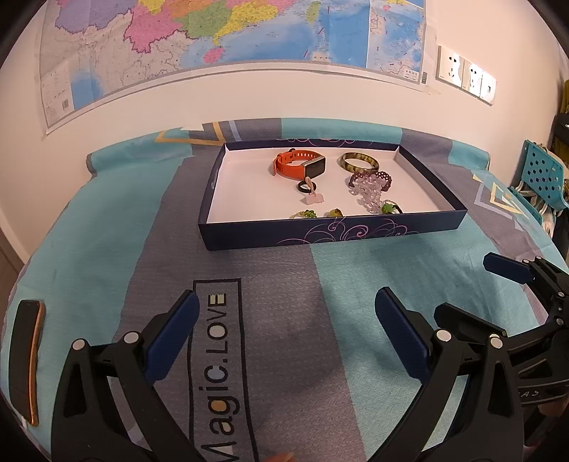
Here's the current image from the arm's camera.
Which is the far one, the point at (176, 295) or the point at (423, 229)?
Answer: the point at (423, 229)
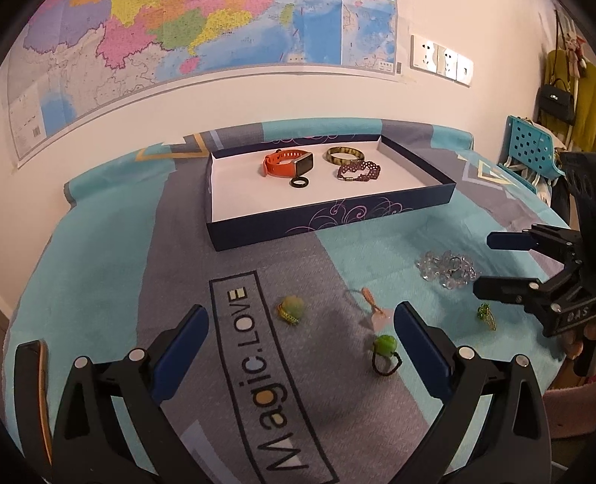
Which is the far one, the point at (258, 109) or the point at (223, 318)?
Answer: the point at (258, 109)
